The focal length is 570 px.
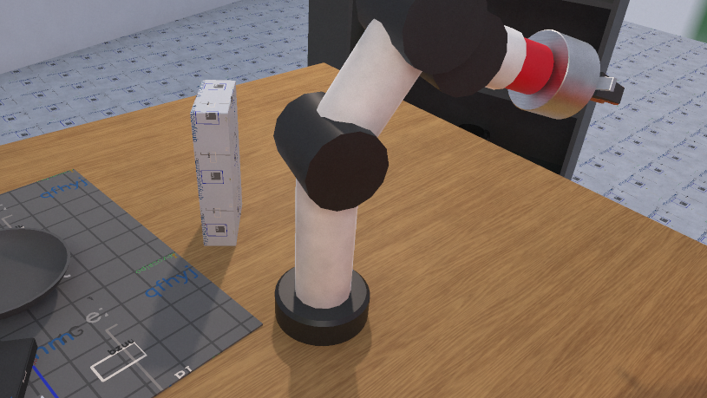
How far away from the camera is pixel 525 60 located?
0.526 meters

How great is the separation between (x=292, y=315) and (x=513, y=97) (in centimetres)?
31.3

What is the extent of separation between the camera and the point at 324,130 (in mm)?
457

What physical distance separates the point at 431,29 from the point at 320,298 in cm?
27.5

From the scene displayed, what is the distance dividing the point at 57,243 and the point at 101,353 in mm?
157

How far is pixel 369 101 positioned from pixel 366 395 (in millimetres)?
268

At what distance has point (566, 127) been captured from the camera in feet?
5.686

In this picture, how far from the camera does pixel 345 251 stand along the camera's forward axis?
537mm

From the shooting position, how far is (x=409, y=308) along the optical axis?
24.60 inches

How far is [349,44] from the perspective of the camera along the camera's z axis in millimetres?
1712

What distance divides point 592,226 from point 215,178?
1.645 ft

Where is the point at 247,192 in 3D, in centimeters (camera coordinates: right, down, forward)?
(-14.7, -0.8, 79.2)

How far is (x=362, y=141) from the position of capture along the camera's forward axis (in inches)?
18.05

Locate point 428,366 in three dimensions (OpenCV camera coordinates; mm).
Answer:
(73, 164, 560)

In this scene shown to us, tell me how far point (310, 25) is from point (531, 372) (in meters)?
2.510

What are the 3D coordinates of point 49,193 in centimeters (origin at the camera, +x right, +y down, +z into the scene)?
(-40.5, -0.7, 75.5)

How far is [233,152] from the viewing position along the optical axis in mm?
657

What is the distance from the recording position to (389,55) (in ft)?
1.468
